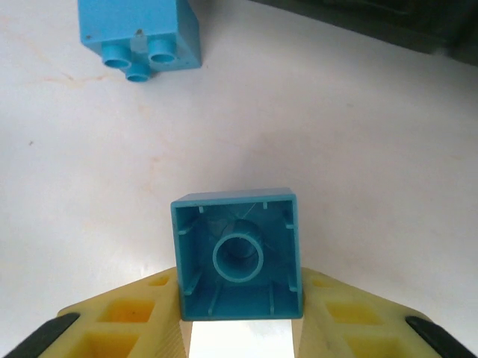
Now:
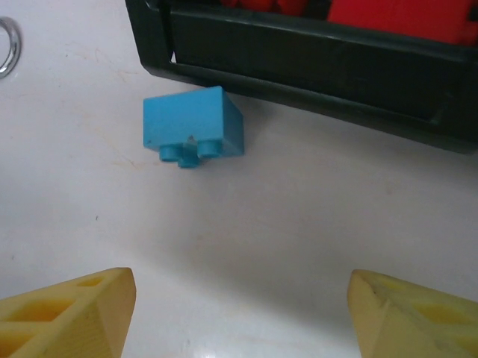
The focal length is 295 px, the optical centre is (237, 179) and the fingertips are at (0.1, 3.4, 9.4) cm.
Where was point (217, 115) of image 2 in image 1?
[170, 5]
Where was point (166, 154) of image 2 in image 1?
[111, 55]
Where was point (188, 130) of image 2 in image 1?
[135, 22]
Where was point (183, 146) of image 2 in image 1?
[130, 47]
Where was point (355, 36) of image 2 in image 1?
out of view
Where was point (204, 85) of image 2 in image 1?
out of view
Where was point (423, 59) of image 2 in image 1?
out of view
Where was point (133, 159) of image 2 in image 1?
[71, 74]
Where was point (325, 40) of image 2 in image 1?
out of view
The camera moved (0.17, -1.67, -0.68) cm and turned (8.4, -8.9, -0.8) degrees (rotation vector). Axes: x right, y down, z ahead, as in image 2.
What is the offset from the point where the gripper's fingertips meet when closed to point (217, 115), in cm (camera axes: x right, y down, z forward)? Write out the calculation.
In image 1: (170, 5)
Lens distortion: small
With the camera's turn undone = (170, 5) rotated by (-8.4, 8.9, 0.8) degrees = (222, 61)
Parallax in y = 61 - 115 = -54 px
Pixels from centre = 61 - 179 = -118 px
Depth = (focal length · move down - pixels from centre · move ahead) / parallax = (295 · (-1.67) - (-118) · (-0.68)) / (-54) = (-492.65 - 80.24) / (-54) = -572.89 / (-54) = 10.6 cm
Right of the camera = (x - centre x) · depth / focal length = (217 - 237) · 10.6 / 295 = -0.7 cm
Down from the camera = (y - centre y) · depth / focal length = (115 - 179) · 10.6 / 295 = -2.3 cm
From the fingertips = (right, down, depth) - fingertips = (-0.7, -2.3, 10.6) - (0.1, 3.4, 9.4) = (-0.8, -5.7, 1.2) cm
Between the fingers? no
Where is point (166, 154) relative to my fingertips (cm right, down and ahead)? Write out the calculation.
In image 1: (111, 55)
Lens distortion: small
With the camera's turn undone = (111, 55) rotated by (-8.4, 8.9, 0.8) degrees = (168, 107)
Parallax in y = 107 - 154 = -47 px
Pixels from centre = 107 - 179 = -72 px
Depth = (focal length · move down - pixels from centre · move ahead) / parallax = (295 · (-1.67) - (-72) · (-0.68)) / (-47) = (-492.65 - 48.96) / (-47) = -541.61 / (-47) = 11.5 cm
Right of the camera = (x - centre x) · depth / focal length = (166 - 237) · 11.5 / 295 = -2.8 cm
Down from the camera = (y - centre y) · depth / focal length = (154 - 179) · 11.5 / 295 = -1.0 cm
From the fingertips = (right, down, depth) - fingertips = (-2.8, -1.0, 11.5) - (0.1, 3.4, 9.4) = (-2.9, -4.4, 2.1) cm
Between the fingers? no
